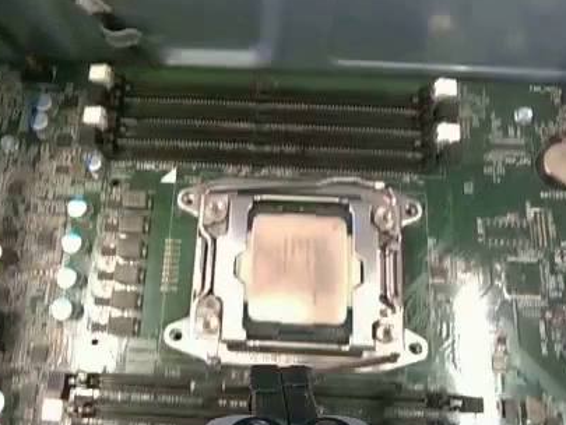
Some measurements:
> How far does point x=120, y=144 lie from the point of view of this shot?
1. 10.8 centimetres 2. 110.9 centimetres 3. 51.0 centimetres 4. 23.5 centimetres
4
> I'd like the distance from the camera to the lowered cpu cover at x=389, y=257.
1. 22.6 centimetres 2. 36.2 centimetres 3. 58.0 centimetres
1
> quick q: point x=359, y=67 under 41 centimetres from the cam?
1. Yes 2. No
1
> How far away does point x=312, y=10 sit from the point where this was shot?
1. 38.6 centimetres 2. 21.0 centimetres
2
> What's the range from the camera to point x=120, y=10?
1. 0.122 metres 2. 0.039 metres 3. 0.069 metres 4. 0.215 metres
4
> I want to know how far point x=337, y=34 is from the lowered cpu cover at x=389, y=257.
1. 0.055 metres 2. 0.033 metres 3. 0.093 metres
3
